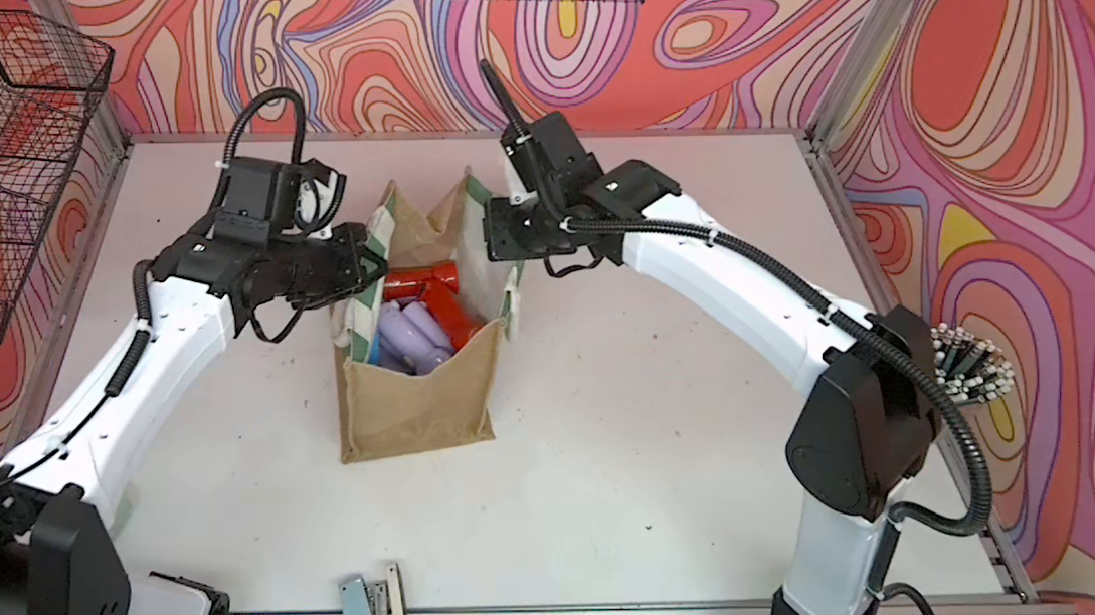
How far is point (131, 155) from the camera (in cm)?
122.3
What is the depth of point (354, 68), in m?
1.166
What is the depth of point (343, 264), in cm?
72.3
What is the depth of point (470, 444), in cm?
89.3
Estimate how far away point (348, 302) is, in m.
0.758
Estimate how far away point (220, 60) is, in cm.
115.4
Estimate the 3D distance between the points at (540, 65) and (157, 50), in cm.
59.4
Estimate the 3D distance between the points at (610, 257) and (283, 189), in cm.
29.0
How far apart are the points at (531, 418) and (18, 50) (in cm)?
82.3
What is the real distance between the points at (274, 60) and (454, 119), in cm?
31.2
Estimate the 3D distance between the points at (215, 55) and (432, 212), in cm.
49.0
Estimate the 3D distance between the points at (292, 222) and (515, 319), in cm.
27.0
